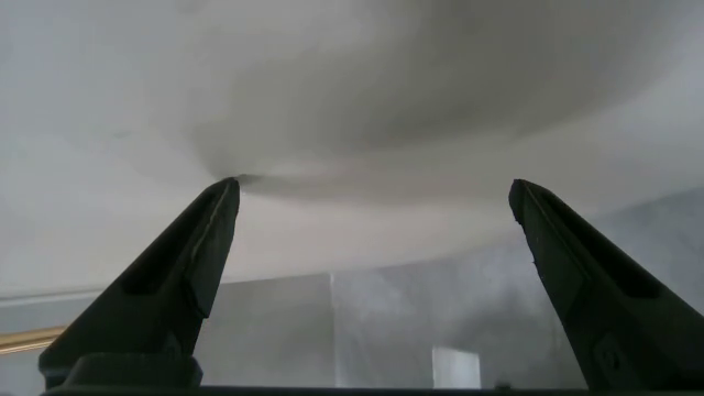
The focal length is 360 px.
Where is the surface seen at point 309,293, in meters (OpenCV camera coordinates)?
(-0.099, 0.236, 0.885)

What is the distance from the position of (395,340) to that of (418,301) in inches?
4.62

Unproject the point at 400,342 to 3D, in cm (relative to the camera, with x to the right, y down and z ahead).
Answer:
(11.5, 32.7, 80.6)

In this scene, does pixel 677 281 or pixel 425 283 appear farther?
pixel 425 283

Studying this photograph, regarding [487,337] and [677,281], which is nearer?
[677,281]

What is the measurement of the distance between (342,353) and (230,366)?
0.971 feet

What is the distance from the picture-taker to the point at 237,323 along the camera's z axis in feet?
2.523

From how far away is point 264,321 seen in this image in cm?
80.5

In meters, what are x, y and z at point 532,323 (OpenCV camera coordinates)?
(0.306, 0.212, 0.596)

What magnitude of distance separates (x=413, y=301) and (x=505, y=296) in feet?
0.700

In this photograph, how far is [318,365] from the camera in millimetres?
877

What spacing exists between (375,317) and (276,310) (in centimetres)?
23.5

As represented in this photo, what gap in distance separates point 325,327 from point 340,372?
143 millimetres

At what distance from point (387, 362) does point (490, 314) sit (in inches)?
11.74

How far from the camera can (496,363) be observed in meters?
0.638

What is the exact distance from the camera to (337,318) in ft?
3.049

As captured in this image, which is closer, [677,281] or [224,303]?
[677,281]

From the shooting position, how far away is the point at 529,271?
1.992 ft

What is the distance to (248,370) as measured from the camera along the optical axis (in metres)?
0.770

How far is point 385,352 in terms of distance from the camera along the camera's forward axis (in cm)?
83.9

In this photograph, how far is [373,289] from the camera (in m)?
0.874
